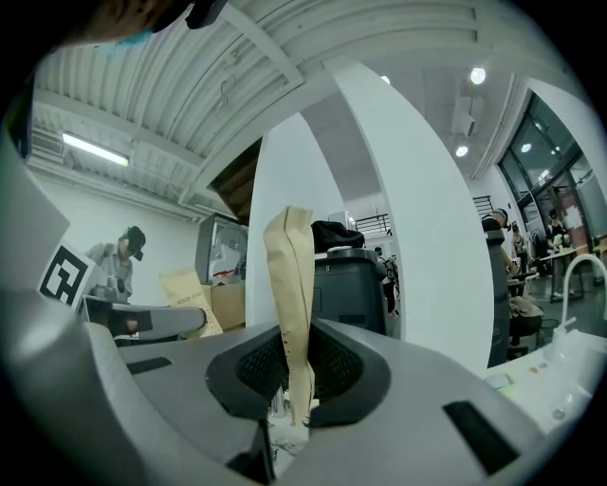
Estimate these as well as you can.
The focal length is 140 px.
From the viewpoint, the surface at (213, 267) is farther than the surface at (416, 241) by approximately 1.11 m.
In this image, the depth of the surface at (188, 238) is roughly 2.58 m.
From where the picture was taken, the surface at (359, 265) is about 0.64 m away.
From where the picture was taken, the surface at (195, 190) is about 1.90 m away.
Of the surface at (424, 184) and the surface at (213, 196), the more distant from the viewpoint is the surface at (213, 196).
